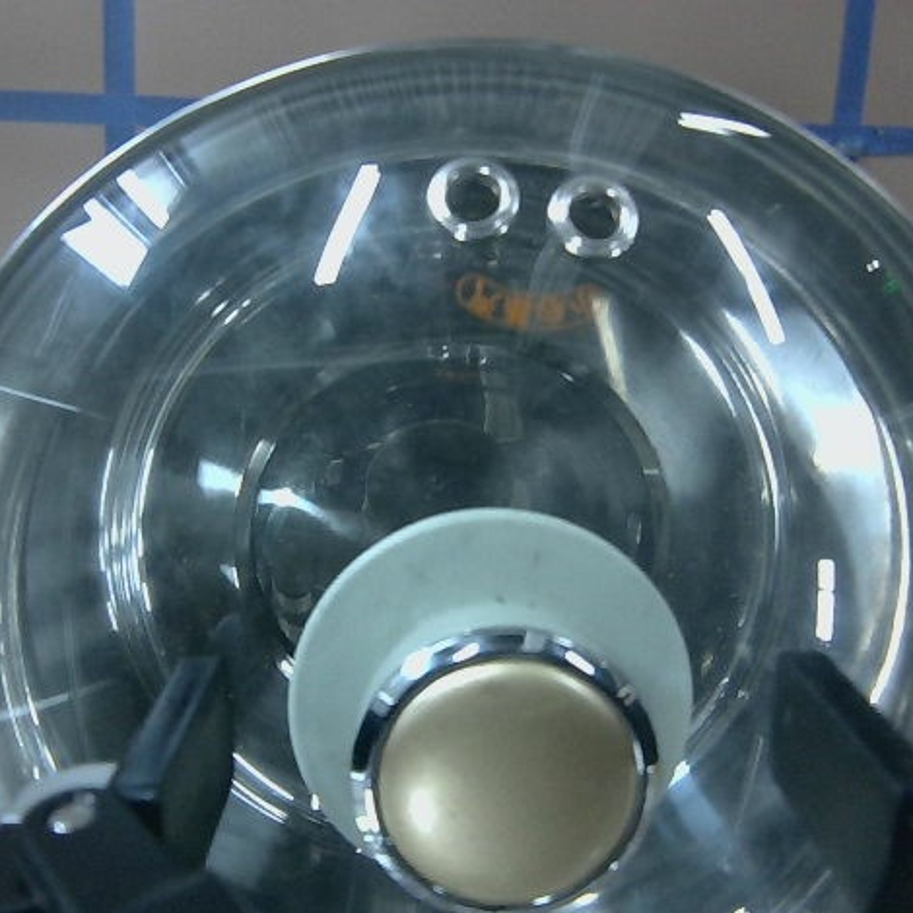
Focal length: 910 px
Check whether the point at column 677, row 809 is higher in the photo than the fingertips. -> no
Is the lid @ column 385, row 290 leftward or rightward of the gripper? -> left
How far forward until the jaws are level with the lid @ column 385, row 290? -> 4.7cm
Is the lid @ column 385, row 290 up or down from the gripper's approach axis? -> up
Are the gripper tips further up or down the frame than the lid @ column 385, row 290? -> down
